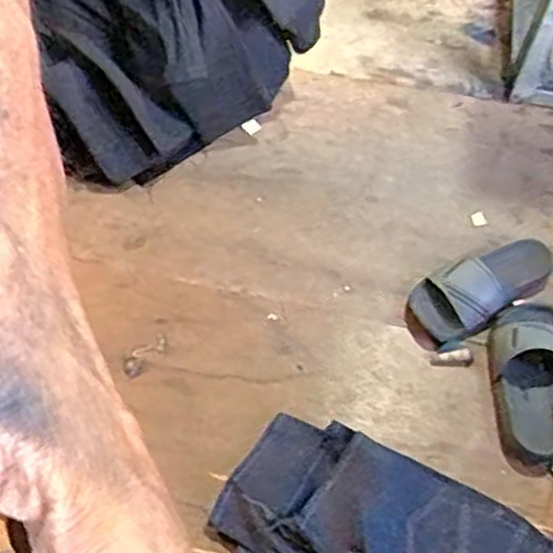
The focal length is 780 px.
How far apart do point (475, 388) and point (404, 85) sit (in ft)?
2.531

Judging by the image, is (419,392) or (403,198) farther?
(403,198)

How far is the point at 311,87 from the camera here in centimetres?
176.2

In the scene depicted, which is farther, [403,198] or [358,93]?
[358,93]

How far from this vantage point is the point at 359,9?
6.746 feet

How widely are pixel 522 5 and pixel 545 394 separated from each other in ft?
4.162

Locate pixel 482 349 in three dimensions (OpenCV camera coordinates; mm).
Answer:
(339, 120, 1299)

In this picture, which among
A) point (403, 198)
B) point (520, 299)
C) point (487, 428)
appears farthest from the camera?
point (403, 198)

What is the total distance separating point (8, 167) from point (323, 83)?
1.655 metres

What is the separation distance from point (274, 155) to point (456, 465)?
740mm

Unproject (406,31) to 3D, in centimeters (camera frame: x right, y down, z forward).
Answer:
(32.2, -60.8, 196.2)

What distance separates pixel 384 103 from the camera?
1715mm

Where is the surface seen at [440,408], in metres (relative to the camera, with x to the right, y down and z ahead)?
(0.261, 0.210, 1.246)

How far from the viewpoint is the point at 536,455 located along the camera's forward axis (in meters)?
1.207

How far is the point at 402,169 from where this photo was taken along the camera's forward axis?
1.571 m

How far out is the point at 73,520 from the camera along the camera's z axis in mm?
142

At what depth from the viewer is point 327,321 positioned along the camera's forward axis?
133.5 centimetres

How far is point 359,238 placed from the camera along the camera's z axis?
1460 mm

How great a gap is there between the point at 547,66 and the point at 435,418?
975mm

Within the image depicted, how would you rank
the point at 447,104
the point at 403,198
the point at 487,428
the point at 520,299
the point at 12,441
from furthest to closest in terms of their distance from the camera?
the point at 447,104 > the point at 403,198 > the point at 520,299 > the point at 487,428 > the point at 12,441

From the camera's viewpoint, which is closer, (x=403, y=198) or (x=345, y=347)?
(x=345, y=347)

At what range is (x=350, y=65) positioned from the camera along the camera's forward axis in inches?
72.18

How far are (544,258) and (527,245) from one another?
0.128 feet
